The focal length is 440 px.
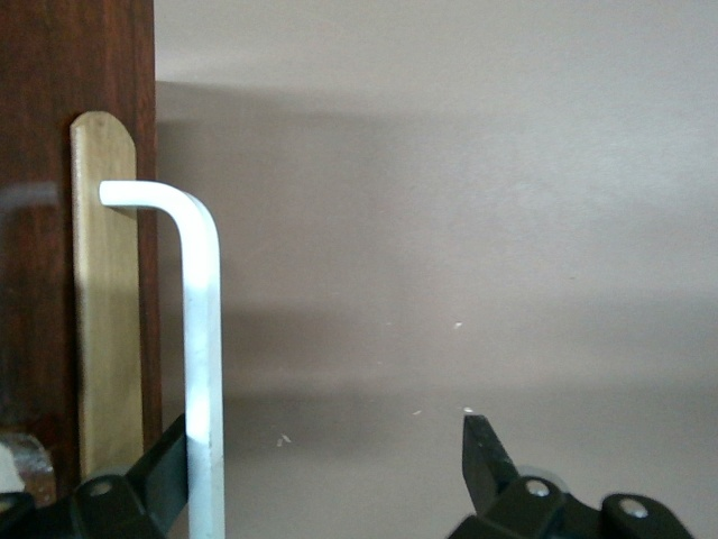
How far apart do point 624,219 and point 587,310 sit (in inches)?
2.39

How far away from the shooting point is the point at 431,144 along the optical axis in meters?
0.272

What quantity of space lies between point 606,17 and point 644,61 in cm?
3.5

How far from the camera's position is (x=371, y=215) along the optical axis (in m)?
0.276

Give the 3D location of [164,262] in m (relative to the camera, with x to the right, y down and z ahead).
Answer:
(-0.130, -0.008, 0.284)

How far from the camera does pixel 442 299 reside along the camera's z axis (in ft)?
0.904

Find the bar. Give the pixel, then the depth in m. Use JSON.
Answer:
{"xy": [202, 359], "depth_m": 0.128}

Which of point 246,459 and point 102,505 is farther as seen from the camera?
point 246,459

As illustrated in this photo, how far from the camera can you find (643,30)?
10.33 inches

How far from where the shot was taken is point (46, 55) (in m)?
0.122

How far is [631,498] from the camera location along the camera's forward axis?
0.099 metres

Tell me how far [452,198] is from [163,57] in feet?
0.678

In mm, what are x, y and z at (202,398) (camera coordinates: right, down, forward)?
(-48, 37, 130)

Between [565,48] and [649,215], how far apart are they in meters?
0.115

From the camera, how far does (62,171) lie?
127mm

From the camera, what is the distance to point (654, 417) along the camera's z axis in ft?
0.891

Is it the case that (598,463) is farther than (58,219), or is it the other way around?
(598,463)

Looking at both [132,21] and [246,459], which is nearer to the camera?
[132,21]
